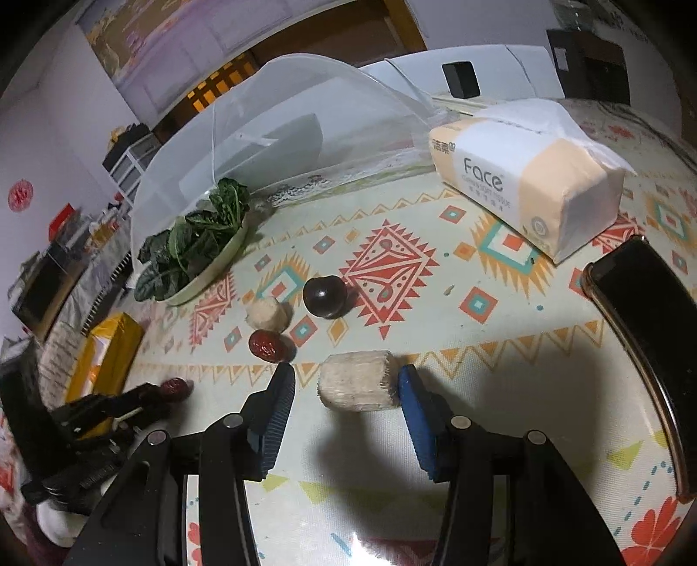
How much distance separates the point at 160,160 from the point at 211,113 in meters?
0.17

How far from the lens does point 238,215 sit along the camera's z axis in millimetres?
289

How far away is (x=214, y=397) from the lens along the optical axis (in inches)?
6.92

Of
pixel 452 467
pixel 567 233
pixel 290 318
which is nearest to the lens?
pixel 452 467

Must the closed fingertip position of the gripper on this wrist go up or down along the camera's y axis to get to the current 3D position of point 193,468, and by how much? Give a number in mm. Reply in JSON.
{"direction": "down", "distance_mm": 17}

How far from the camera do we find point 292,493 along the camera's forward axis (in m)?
0.11

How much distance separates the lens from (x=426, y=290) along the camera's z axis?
0.520ft

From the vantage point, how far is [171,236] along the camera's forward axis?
0.28 meters

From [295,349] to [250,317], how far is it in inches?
1.68

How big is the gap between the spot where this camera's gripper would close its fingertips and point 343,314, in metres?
0.05

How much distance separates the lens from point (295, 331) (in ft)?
0.60

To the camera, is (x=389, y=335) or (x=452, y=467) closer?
(x=452, y=467)

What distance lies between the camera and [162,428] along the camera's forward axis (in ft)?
0.58

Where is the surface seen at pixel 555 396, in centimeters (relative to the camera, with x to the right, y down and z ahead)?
(9.7, 4.4, 8.9)

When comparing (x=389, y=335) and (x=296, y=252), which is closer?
(x=389, y=335)

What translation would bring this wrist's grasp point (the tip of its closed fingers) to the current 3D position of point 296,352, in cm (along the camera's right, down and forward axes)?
(-3.3, -0.3, 4.3)

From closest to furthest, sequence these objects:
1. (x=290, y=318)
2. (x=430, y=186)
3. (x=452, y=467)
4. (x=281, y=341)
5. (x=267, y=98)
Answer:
(x=452, y=467), (x=281, y=341), (x=290, y=318), (x=430, y=186), (x=267, y=98)

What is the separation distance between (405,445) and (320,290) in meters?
0.10

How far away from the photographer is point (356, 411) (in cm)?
13.0

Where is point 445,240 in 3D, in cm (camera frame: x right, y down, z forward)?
(7.2, -4.3, 17.7)

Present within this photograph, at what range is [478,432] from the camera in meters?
0.07

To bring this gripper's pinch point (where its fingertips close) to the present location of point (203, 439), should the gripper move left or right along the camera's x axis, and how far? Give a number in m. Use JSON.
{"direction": "left", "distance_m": 0.044}

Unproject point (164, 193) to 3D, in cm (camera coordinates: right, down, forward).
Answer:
(-37.0, -22.0, 42.5)

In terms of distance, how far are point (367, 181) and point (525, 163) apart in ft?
0.61

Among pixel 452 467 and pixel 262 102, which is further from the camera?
pixel 262 102

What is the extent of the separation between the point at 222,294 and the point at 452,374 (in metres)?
0.23

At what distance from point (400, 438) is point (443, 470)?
0.172ft
